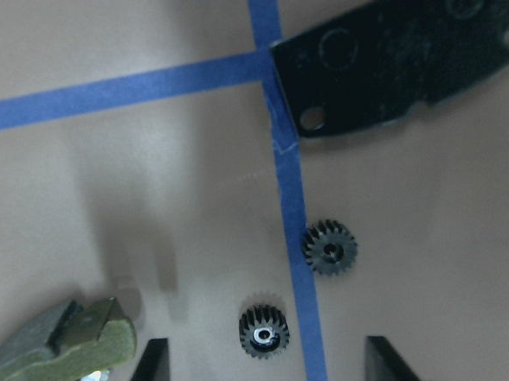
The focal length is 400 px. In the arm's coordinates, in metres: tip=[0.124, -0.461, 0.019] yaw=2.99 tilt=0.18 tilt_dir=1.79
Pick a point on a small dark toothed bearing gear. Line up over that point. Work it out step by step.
Small dark toothed bearing gear: at (263, 326)
Going straight down, the gripper lands at: (261, 332)
Gap right in the image ≈ 0.002 m
Gap up in the image ≈ 0.003 m
Image right, in the arm's axes = (cos(yaw), sin(yaw)) = (cos(2.99), sin(2.99)) = (-0.989, 0.151)
Image up, in the arm's axes = (-sin(yaw), cos(yaw)) = (-0.151, -0.989)
Move = gap right × image right + gap up × image up = 0.002 × (-0.989, 0.151) + 0.003 × (-0.151, -0.989) = (-0.002, -0.003) m
Target = tip + move = (0.124, -0.461) + (-0.002, -0.003) = (0.122, -0.464) m
Length of the move = √((-0.002)² + (-0.003)²) = 0.004 m
Lined up already (within 0.02 m)? 0.004 < 0.02, so yes
